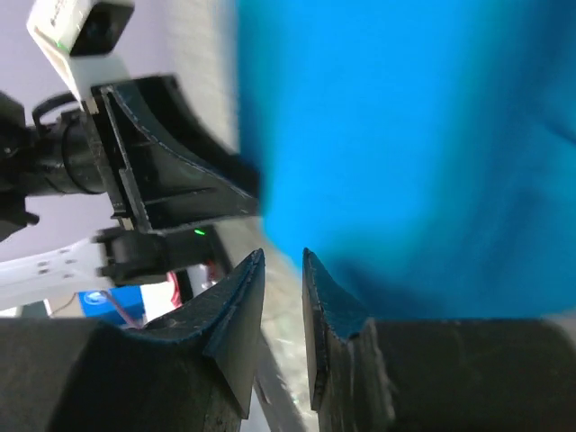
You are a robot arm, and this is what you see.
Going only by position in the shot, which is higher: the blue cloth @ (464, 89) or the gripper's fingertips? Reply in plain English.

In the shot, the blue cloth @ (464, 89) appears higher than the gripper's fingertips.

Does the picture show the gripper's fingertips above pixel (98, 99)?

No.

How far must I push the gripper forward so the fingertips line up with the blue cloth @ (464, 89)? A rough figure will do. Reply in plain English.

The blue cloth @ (464, 89) is 2cm ahead.

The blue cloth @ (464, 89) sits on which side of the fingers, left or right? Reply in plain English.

My answer: right.

